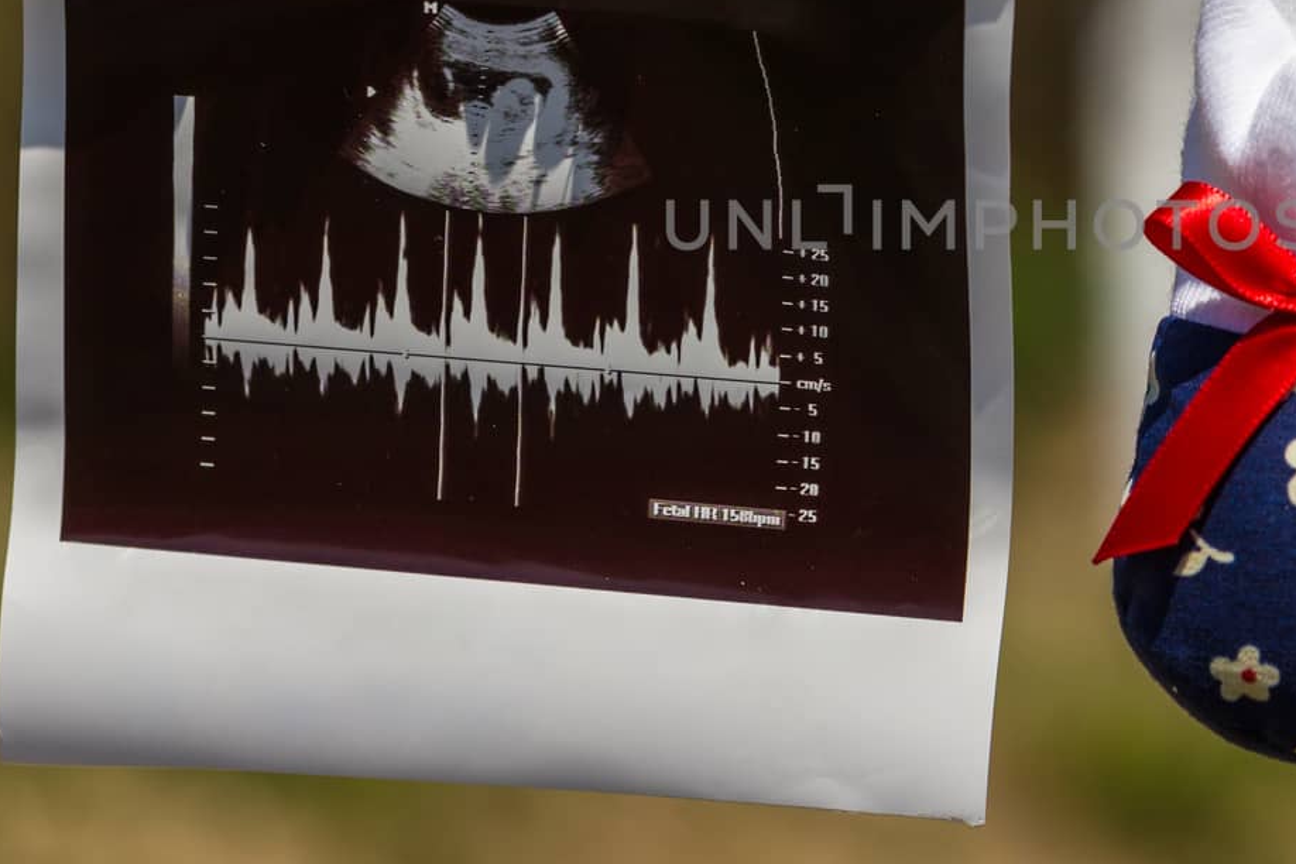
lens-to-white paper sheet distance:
35 cm.
